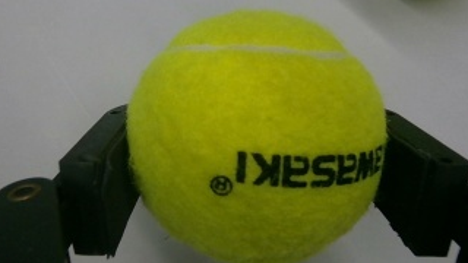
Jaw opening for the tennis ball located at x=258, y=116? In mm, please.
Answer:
55 mm or so.
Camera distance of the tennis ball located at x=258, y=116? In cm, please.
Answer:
I'd estimate 6 cm.
